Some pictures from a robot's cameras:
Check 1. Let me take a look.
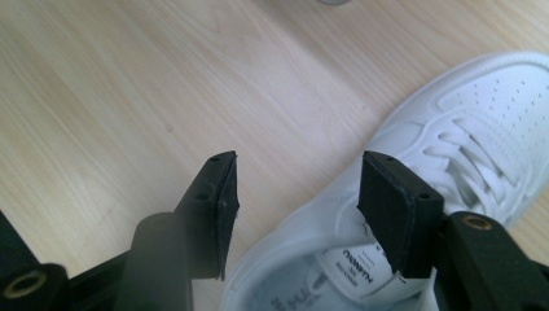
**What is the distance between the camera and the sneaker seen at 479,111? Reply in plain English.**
I'd estimate 160 mm.

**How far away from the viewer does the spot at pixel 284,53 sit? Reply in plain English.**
It's 240 mm away.

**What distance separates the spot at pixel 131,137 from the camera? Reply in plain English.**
Looks like 238 mm.

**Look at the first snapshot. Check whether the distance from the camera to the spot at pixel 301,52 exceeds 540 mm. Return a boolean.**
false

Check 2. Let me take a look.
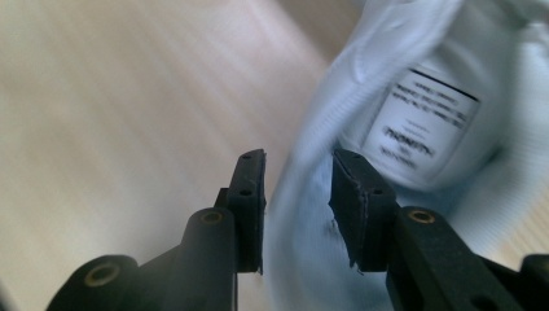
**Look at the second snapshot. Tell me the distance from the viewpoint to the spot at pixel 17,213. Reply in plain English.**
202 mm, roughly.

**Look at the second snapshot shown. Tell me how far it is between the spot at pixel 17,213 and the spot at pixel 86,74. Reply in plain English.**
I'd say 112 mm.

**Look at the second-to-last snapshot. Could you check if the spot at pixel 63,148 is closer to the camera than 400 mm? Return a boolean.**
true

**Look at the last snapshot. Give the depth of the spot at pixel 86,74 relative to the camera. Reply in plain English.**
Looks like 208 mm.

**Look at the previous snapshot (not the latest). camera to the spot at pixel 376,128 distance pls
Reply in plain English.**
That's 229 mm.

